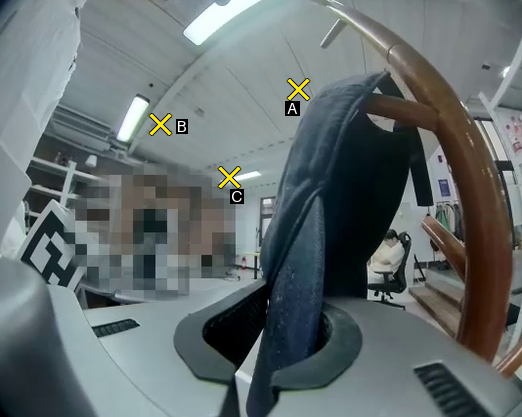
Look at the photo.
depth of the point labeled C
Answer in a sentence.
In this image, the depth of the point labeled C is roughly 388 centimetres.
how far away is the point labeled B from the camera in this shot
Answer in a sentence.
The camera sees the point labeled B at a depth of 219 centimetres.
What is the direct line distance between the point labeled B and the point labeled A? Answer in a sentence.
The point labeled B and the point labeled A sit about 237 centimetres from each other.
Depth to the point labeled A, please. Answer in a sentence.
As far as I can tell, the point labeled A is 156 centimetres from the camera.
